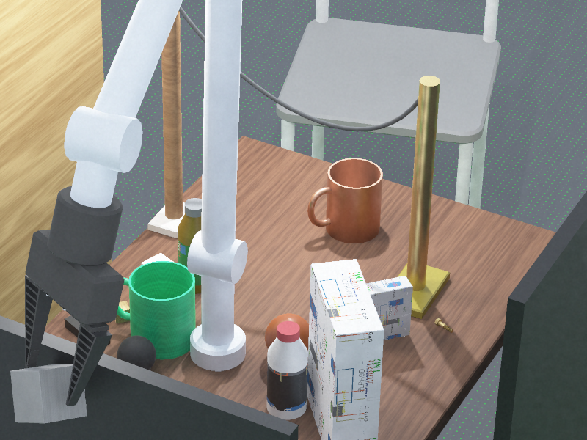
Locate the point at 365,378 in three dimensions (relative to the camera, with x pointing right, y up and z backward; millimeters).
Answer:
(90, -201, -2505)

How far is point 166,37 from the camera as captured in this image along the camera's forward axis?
218.2 cm

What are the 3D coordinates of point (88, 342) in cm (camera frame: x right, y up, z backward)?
(-22.3, -13.3, -215.2)

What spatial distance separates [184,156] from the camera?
4.846m

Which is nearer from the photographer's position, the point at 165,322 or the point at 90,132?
the point at 90,132

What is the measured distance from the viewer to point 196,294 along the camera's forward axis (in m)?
2.885

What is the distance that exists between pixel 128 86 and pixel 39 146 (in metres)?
1.110

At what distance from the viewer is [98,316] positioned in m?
2.133

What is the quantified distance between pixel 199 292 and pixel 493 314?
0.428 m

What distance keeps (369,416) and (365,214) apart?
1.637 feet

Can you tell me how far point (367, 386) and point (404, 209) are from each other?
0.609 meters

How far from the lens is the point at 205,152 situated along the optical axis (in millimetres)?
2573

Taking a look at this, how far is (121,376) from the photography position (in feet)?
7.289

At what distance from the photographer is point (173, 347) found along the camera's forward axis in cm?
275.3

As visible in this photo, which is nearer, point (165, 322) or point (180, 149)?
point (165, 322)

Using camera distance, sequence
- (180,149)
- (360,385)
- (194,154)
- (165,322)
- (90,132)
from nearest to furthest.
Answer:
(90,132) < (360,385) < (165,322) < (180,149) < (194,154)

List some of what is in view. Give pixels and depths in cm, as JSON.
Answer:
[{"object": "cube", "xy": [44, 394], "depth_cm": 218.8}]

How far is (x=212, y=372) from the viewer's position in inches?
107.88
